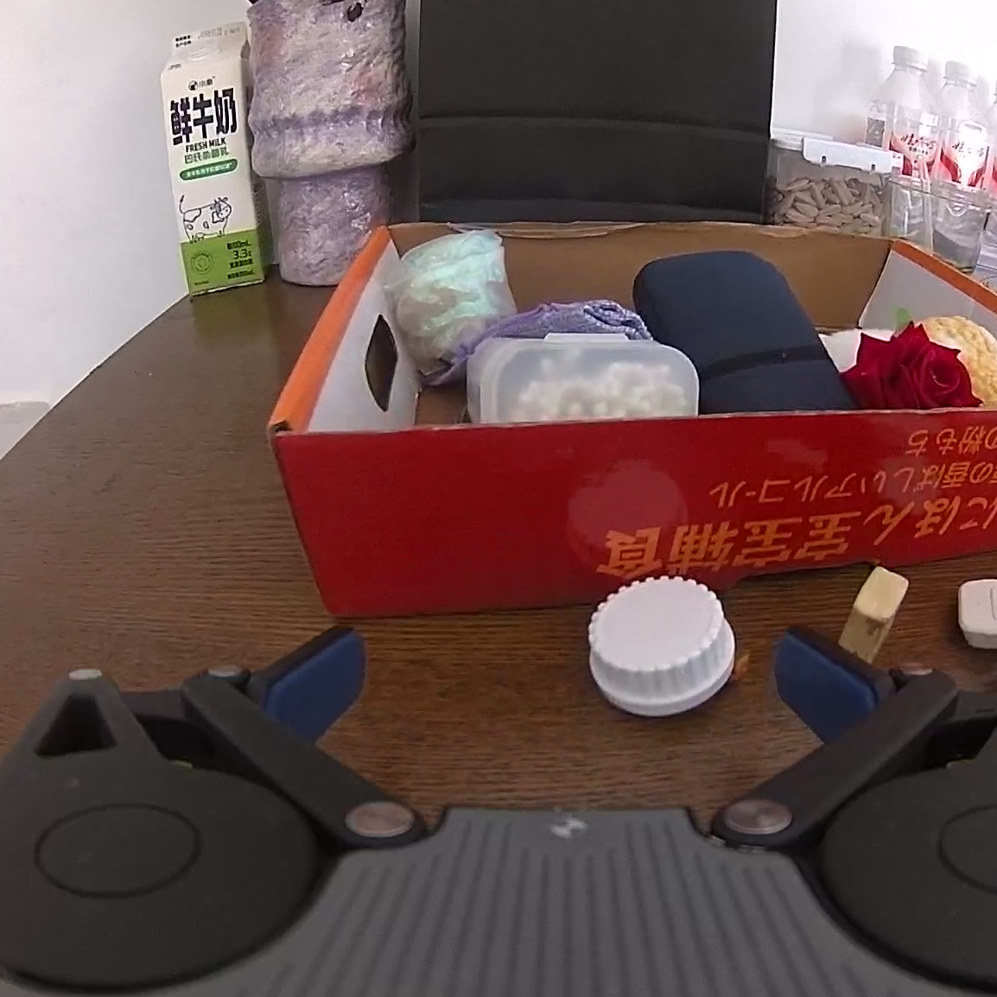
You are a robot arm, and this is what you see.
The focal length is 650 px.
Since the milk carton @ (x=219, y=195) won't move, the red cardboard box @ (x=415, y=507) must go to the left in the image to meet it.
The white ridged lid @ (x=661, y=640) is offset from the milk carton @ (x=219, y=195), in the camera's directions, by 318 mm right, 277 mm down and 279 mm back.
From the camera's view, relative to the stone-look vase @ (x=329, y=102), the white ridged lid is on the right.
toward the stone-look vase, the camera-relative depth direction for the red cardboard box @ (x=415, y=507): farther
Vertical direction of the milk carton @ (x=219, y=195) from the red cardboard box @ (x=415, y=507) in the frame: up
Vertical direction of the stone-look vase from the red cardboard box @ (x=415, y=507) in the frame: up
